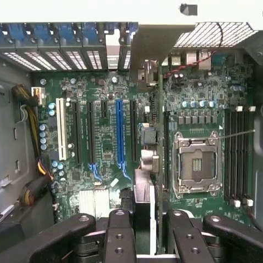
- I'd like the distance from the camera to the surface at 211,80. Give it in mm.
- ~324 mm
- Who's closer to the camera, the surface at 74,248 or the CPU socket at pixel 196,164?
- The surface at 74,248
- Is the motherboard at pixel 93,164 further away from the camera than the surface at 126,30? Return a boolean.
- True
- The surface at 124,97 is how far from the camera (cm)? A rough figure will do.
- ~31 cm
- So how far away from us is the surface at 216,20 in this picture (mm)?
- ~168 mm
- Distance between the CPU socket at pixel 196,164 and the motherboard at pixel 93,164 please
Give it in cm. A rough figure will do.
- ~15 cm
